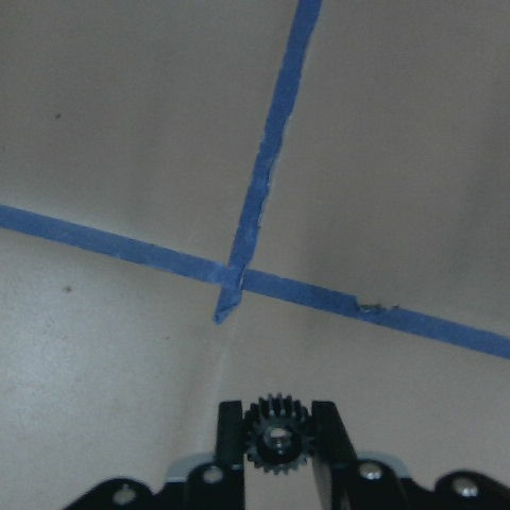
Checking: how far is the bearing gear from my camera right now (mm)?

152 mm

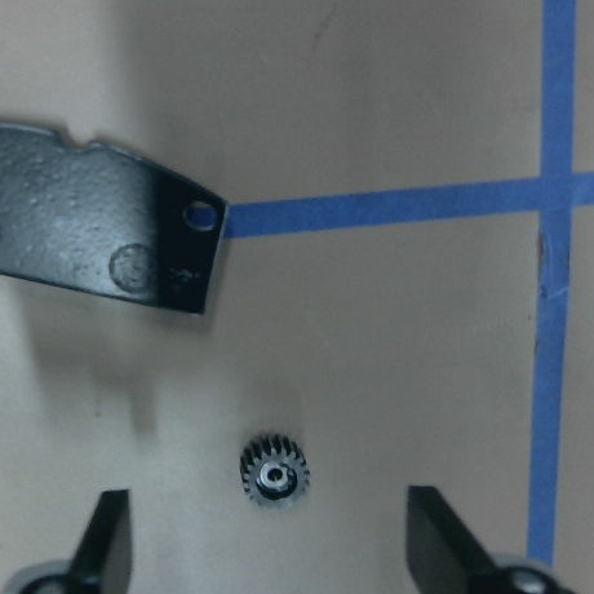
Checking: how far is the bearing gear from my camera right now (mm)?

193 mm

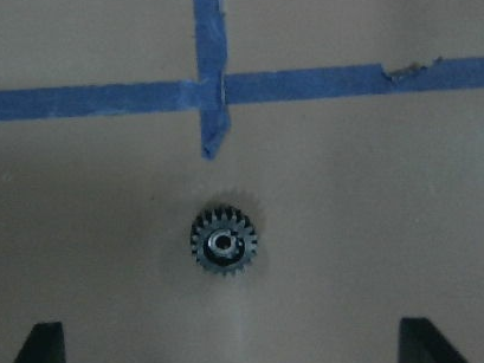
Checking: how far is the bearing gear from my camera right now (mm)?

178 mm

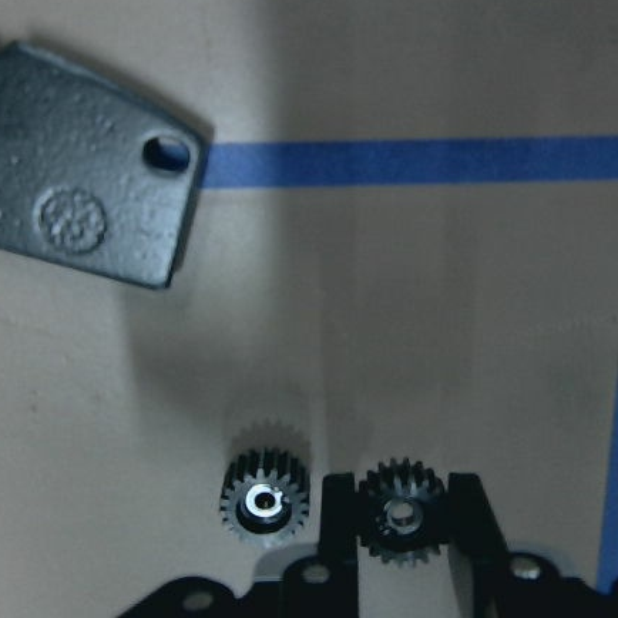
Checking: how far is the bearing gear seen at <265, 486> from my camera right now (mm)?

159 mm

